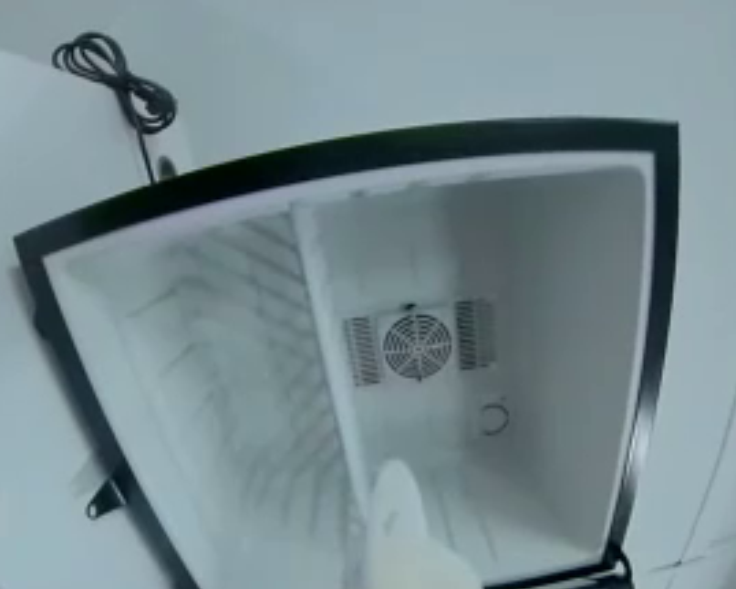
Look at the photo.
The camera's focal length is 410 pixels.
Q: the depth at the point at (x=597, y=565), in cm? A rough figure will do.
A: The camera is 32 cm from the point at (x=597, y=565).
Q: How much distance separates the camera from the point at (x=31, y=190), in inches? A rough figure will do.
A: 12 in, roughly.
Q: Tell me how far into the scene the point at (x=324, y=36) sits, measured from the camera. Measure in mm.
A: Close to 794 mm.
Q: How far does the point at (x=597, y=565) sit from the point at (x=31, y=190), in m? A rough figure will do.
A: My estimate is 0.63 m.
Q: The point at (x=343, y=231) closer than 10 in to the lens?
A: No
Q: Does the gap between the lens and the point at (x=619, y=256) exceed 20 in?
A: No
